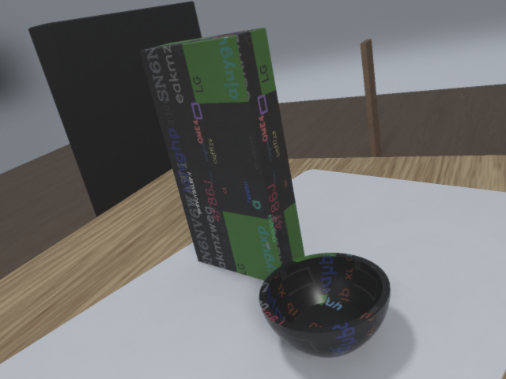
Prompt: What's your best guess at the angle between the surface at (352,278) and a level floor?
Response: about 68°

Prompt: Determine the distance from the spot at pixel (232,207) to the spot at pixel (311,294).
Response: about 8.9 cm

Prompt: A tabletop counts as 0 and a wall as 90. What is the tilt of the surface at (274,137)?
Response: about 90°

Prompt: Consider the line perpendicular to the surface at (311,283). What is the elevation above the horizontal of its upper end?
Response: about 27°

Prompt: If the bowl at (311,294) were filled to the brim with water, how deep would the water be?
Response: about 3.0 cm

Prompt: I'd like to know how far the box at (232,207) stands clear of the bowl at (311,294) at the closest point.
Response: about 2.0 cm

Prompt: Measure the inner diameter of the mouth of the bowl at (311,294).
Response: about 7.3 cm

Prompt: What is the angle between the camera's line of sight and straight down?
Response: about 68°

